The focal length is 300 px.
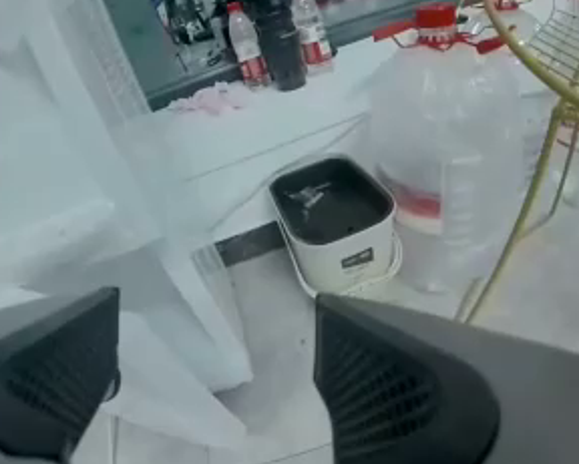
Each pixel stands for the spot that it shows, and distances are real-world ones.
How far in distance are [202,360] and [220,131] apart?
1.557ft

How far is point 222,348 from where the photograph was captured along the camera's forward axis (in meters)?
0.56

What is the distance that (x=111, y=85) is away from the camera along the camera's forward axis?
11.26 inches

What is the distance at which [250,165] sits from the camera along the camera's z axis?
66.5cm

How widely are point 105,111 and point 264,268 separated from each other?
1.987ft

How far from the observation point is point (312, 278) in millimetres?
584

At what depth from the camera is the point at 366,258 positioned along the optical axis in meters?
0.57

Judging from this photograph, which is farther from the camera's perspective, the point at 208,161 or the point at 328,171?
the point at 328,171

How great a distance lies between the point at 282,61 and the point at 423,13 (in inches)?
12.61

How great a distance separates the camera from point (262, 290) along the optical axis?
2.469ft

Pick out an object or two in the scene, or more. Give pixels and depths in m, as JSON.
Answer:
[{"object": "small white bin", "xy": [334, 219], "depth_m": 0.662}]

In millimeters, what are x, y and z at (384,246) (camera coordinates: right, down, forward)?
(171, 28, 566)

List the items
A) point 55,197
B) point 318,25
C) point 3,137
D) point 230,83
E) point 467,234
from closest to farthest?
point 3,137, point 55,197, point 467,234, point 318,25, point 230,83

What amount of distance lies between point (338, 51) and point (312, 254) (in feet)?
2.01

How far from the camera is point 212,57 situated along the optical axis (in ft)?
2.69

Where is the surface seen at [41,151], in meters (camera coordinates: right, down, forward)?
(-0.254, -0.071, 0.239)

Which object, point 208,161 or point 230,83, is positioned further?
point 230,83

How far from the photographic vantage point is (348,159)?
672 mm
